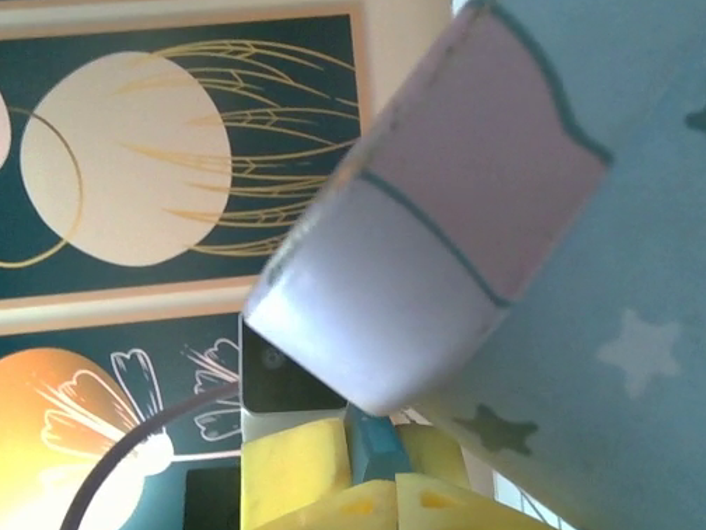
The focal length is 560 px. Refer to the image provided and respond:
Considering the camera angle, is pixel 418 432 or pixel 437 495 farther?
pixel 418 432

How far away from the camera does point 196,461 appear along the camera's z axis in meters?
0.69

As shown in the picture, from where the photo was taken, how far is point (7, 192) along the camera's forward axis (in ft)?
2.28

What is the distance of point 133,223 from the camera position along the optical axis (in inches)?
27.39

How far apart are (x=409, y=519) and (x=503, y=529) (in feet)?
0.04

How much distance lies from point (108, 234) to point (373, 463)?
67.0 cm

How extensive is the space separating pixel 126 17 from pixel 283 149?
0.793 feet

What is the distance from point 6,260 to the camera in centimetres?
69.4

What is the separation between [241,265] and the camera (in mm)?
695

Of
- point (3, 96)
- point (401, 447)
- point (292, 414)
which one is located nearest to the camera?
point (401, 447)

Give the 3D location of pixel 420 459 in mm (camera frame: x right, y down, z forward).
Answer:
(15, 42, 117)

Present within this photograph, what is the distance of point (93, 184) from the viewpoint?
695 mm

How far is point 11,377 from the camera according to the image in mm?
693

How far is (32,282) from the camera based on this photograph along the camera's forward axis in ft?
2.28

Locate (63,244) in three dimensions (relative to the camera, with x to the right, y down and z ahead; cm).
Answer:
(-35.3, -2.4, 69.5)

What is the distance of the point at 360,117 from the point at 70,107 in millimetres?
350

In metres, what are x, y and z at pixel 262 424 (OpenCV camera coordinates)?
(-0.032, 0.057, 0.197)

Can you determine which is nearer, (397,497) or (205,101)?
(397,497)

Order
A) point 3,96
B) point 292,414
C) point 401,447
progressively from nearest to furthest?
1. point 401,447
2. point 292,414
3. point 3,96

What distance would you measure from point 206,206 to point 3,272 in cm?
25.9

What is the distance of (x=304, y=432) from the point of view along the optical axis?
12.3 centimetres

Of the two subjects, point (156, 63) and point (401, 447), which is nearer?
point (401, 447)

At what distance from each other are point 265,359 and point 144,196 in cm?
55.2
